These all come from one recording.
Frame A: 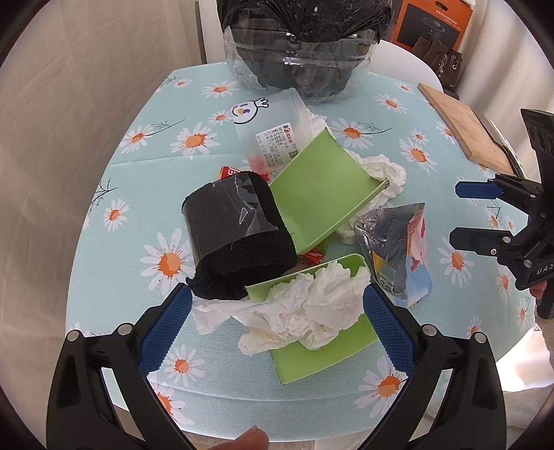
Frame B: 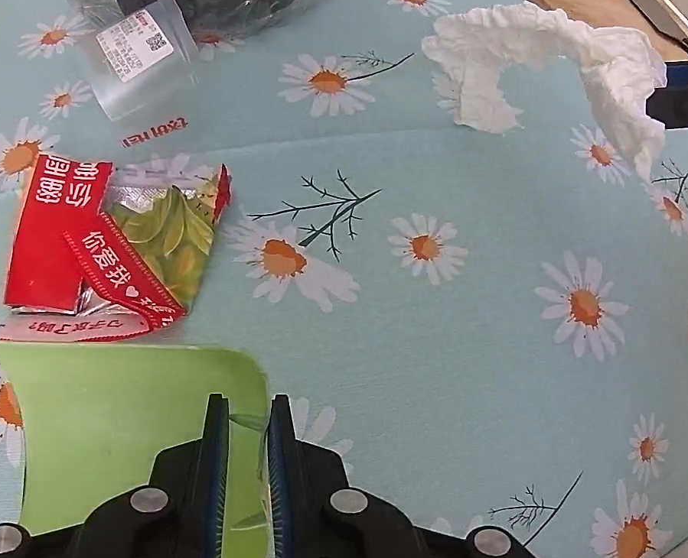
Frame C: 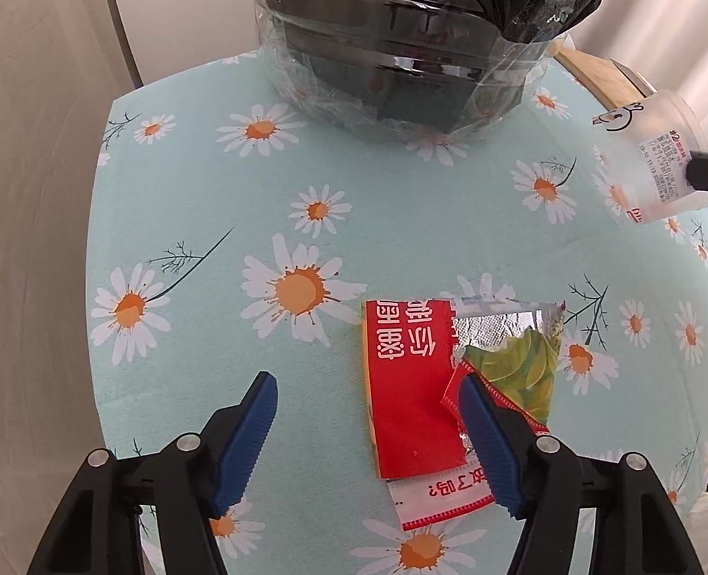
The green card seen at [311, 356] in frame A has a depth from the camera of 127 mm.
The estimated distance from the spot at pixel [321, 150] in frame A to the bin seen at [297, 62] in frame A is 139 mm.
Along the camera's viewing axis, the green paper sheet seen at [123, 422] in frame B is 119 mm out.
